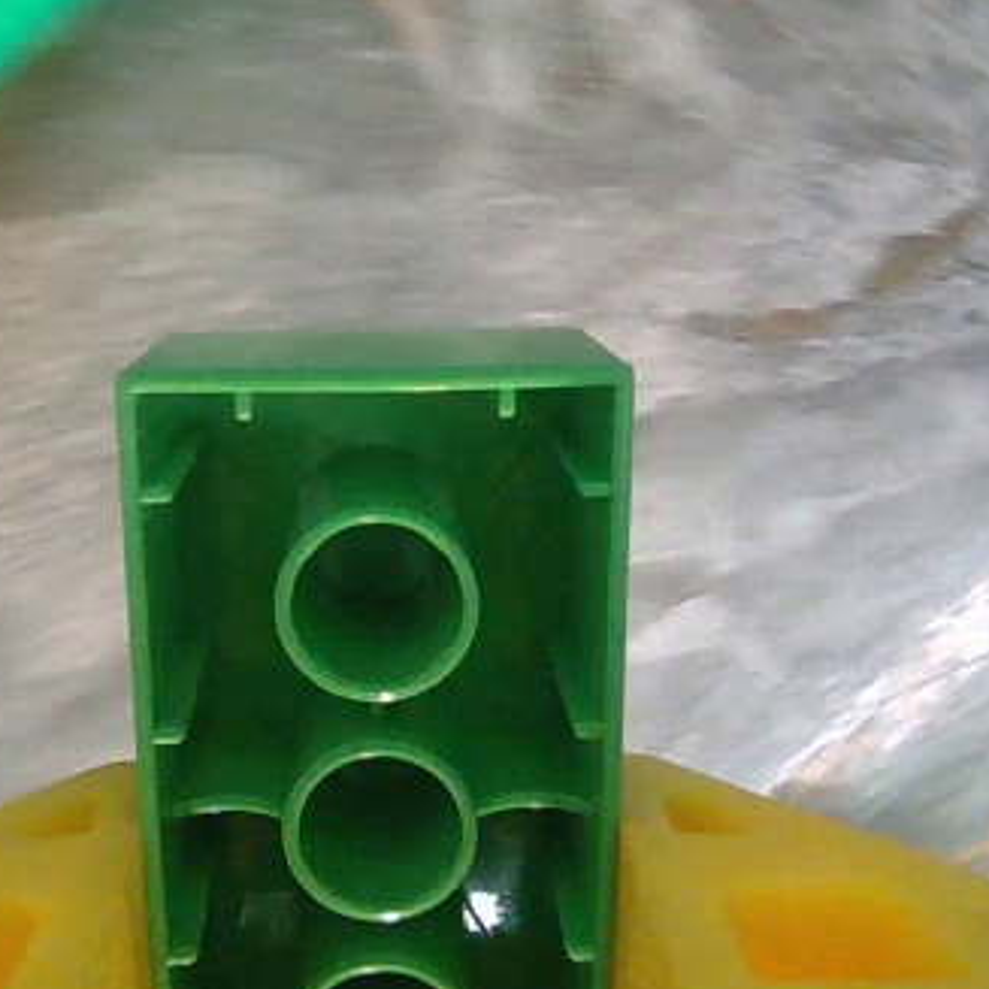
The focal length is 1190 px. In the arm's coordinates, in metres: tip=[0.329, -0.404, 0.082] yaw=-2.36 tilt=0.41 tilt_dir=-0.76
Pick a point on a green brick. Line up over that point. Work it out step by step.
Green brick: at (379, 715)
Spot straight below the gripper: (373, 829)
Error right in the image ≈ 0.001 m
Error up in the image ≈ 0.012 m
Image right, in the arm's axes = (cos(yaw), sin(yaw)) = (cos(-2.36), sin(-2.36)) = (-0.710, -0.704)
Image up, in the arm's axes = (-sin(yaw), cos(yaw)) = (0.704, -0.710)
Move = error right × image right + error up × image up = 0.001 × (-0.710, -0.704) + 0.012 × (0.704, -0.710) = (0.008, -0.009) m
Goal = tip + move = (0.329, -0.404) + (0.008, -0.009) = (0.337, -0.413) m
Distance to move = √(0.008² + (-0.009)²) = 0.012 m
Lined up already (within 0.02 m)? 0.012 < 0.02, so yes
